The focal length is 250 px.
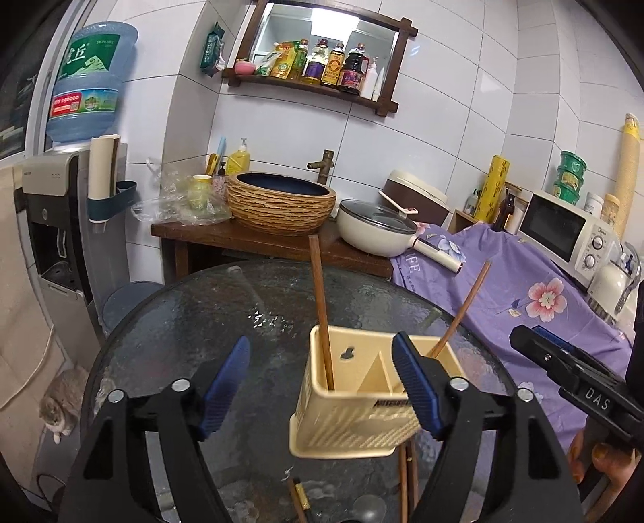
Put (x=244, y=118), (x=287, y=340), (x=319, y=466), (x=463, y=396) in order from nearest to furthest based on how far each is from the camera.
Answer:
(x=463, y=396) < (x=319, y=466) < (x=287, y=340) < (x=244, y=118)

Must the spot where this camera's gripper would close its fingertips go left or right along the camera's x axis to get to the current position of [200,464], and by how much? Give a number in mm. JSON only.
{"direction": "left", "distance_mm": 30}

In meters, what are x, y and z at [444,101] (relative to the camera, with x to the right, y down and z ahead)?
(0.608, -0.840, 0.898)

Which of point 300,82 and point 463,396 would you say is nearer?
point 463,396

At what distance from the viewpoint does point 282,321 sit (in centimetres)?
44.2

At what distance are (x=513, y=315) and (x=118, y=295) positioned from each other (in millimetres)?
1371

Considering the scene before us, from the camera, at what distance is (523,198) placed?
32.60 inches

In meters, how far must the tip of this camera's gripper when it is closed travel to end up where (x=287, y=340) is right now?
0.291

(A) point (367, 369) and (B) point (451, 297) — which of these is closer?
(A) point (367, 369)

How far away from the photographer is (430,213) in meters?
0.930

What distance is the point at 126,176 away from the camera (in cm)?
60.0

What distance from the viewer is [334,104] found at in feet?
2.988

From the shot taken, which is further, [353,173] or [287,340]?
[353,173]

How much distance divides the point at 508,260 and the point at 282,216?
870mm

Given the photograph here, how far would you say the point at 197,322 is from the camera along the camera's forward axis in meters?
0.380

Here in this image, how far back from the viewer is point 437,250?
73.5 cm

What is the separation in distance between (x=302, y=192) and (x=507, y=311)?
889 mm

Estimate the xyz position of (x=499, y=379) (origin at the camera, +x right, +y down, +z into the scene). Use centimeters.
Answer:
(39.1, 23.8, 39.9)

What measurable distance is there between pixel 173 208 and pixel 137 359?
0.560 metres

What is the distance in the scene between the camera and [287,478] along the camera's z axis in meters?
0.199

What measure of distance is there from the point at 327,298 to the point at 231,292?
0.209m

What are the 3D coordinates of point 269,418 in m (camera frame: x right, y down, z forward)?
(-0.066, 0.187, 0.268)

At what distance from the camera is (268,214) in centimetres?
70.6

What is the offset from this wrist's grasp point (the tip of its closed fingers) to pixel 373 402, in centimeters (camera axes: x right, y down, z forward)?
(3.9, 6.4, 3.2)

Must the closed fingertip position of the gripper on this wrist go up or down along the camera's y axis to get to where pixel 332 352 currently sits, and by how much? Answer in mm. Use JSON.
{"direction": "down", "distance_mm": 42}

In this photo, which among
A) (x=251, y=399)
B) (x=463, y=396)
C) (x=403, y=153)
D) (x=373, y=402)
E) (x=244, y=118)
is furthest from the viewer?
(x=403, y=153)

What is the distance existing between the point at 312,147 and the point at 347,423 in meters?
1.067
